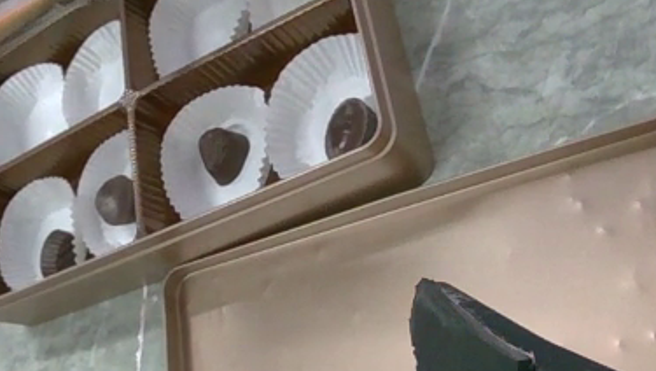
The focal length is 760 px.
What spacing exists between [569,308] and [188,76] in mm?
247

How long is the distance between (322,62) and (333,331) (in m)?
0.149

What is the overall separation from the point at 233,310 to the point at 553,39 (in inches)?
8.84

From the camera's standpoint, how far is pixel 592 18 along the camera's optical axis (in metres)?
0.388

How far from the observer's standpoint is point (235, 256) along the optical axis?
444 millimetres

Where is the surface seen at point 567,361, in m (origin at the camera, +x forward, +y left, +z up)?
(0.104, -0.031, -0.023)

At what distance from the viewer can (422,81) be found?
422 millimetres

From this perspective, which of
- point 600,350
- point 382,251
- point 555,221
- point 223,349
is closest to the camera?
point 600,350

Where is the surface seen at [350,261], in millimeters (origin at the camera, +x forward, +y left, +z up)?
(411, -11, -41)

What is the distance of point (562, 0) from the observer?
1.303ft

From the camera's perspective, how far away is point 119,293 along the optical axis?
480mm

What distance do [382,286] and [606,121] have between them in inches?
5.21

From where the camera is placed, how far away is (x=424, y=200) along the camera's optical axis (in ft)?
1.311

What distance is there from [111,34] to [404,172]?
26.1 cm

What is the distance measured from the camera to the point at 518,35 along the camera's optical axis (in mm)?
403

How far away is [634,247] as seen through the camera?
0.348 meters

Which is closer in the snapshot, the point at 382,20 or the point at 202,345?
the point at 382,20

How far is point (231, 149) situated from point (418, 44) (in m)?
0.126

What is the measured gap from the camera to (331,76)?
16.91 inches

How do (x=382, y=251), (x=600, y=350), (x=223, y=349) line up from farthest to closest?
(x=223, y=349)
(x=382, y=251)
(x=600, y=350)

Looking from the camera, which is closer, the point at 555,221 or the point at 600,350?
the point at 600,350

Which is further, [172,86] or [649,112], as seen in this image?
[172,86]

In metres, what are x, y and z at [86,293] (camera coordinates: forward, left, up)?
(0.470, 0.155, -0.069)
